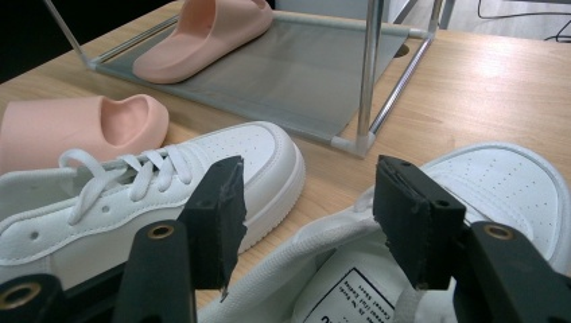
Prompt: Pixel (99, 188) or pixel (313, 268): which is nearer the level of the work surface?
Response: pixel (313, 268)

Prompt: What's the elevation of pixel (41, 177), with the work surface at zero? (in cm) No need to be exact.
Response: 10cm

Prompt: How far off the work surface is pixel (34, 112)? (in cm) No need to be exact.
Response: 8cm

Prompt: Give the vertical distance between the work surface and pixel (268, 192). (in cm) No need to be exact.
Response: 4cm

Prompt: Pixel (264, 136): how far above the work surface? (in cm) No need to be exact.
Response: 6cm

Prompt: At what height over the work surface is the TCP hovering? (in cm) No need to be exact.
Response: 12cm

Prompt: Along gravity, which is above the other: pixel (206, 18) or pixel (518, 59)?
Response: pixel (206, 18)

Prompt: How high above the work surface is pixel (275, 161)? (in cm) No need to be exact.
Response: 5cm

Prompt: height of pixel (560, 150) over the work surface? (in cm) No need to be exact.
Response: 0cm

